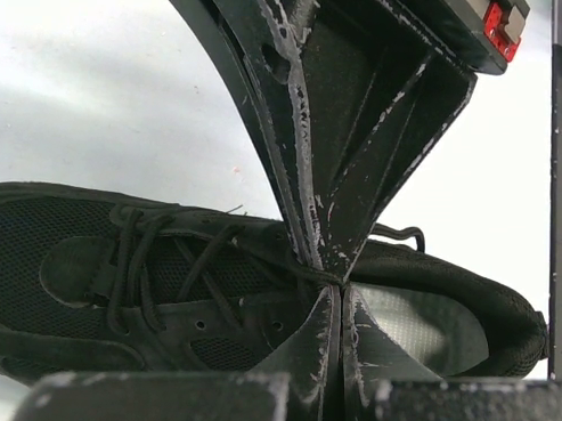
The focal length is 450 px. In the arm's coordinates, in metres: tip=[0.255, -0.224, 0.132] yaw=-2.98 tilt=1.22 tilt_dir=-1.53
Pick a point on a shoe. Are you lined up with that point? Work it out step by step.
Shoe: at (98, 281)
Going straight down, the gripper lands at: (276, 340)
Gap right in the image ≈ -0.084 m
Gap up in the image ≈ 0.013 m
Image right, in the arm's axes = (cos(yaw), sin(yaw)) = (cos(-2.98), sin(-2.98)) = (-0.987, -0.161)
Image up, in the arm's axes = (-sin(yaw), cos(yaw)) = (0.161, -0.987)
Move = gap right * image right + gap up * image up = -0.084 * (-0.987, -0.161) + 0.013 * (0.161, -0.987) = (0.085, 0.001) m
Goal = tip + move = (0.255, -0.224) + (0.085, 0.001) = (0.340, -0.223) m
Distance to move = sqrt(0.085^2 + 0.001^2) = 0.085 m
Lined up (within 0.02 m)? 0.085 >= 0.02, so no
